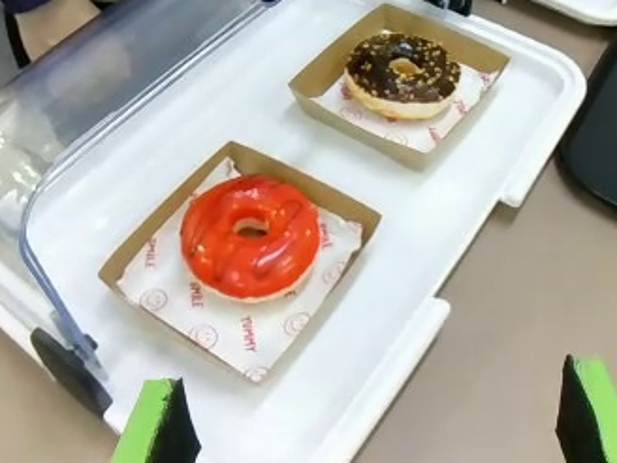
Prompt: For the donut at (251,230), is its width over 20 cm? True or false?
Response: false

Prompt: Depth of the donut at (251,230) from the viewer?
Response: 46.4 cm

